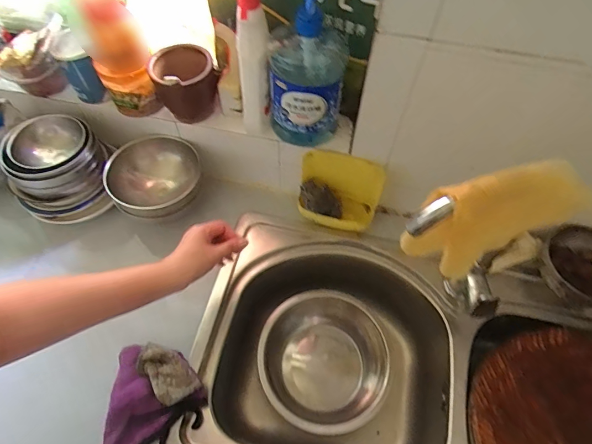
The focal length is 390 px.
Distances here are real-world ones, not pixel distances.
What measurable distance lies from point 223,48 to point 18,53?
37.4 centimetres

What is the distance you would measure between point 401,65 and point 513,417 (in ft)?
1.847

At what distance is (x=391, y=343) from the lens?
0.796 meters

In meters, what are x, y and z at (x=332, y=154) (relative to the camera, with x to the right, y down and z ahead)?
(0.066, -0.122, 0.687)

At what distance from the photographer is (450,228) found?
42.9 centimetres

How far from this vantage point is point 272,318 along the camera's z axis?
0.772 m

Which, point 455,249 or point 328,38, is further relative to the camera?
point 328,38

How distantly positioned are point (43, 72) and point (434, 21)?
26.73 inches

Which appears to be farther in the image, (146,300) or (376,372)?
(376,372)

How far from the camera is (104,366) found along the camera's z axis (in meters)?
0.722

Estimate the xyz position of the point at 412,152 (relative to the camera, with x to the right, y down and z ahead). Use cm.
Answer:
(19.1, -11.5, 62.4)

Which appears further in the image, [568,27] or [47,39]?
[47,39]

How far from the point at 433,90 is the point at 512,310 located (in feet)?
1.426

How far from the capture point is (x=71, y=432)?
2.275ft

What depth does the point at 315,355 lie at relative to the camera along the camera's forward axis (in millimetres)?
1079

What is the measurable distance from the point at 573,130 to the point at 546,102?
74 mm

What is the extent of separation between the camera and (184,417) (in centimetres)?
61.4

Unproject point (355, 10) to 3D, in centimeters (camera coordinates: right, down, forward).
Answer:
(8.7, -31.1, 55.6)

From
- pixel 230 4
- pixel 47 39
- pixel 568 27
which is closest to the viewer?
pixel 568 27

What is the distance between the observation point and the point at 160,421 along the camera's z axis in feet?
1.964

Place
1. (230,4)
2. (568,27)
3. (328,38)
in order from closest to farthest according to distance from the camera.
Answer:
(568,27) → (328,38) → (230,4)

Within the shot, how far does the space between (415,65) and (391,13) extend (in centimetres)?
7.9

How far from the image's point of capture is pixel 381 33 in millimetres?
477
